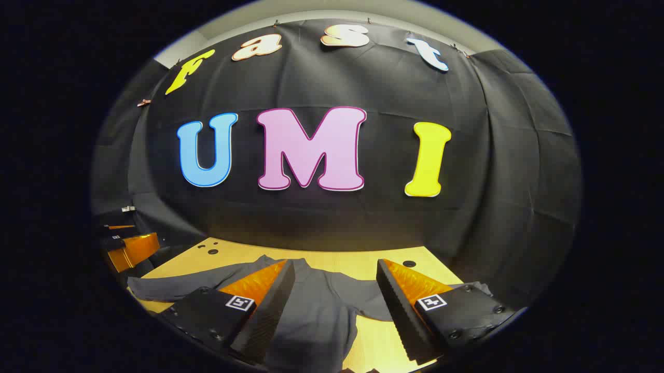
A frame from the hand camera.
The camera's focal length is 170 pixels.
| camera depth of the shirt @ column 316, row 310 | 305mm |
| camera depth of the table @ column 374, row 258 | 598mm |
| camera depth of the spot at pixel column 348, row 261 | 591mm |
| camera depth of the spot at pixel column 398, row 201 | 584mm |
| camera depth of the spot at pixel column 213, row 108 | 421mm |
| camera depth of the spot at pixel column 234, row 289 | 79mm |
